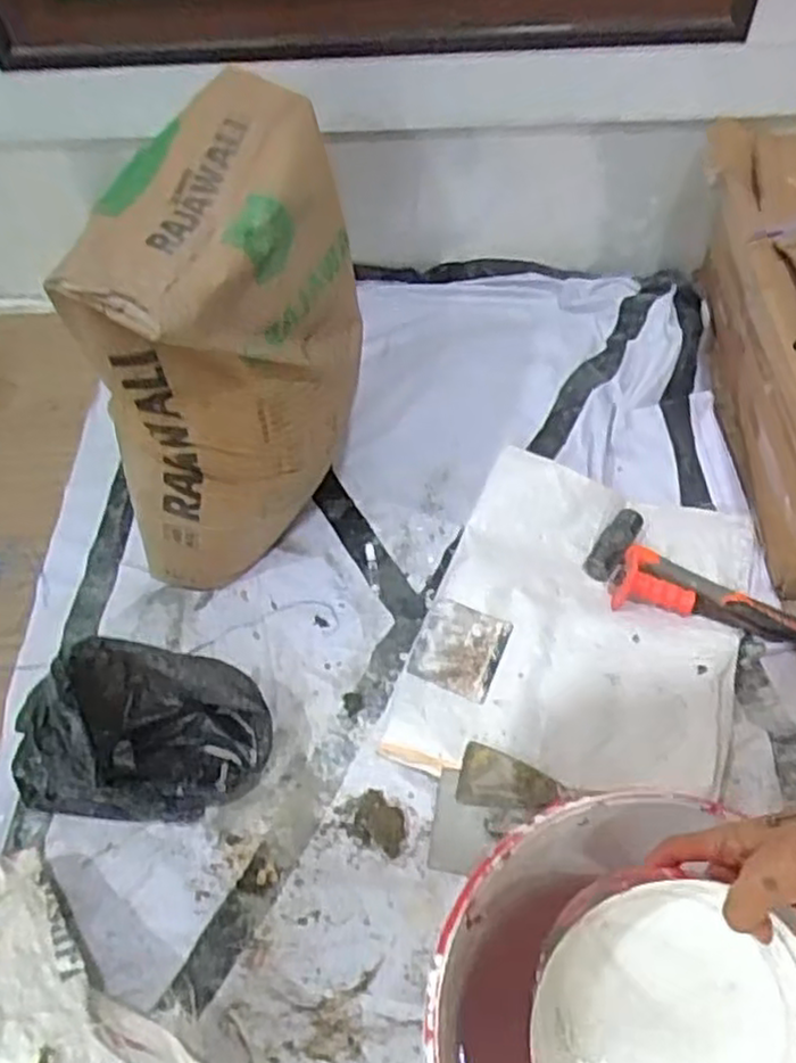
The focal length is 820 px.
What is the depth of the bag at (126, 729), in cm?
90.6
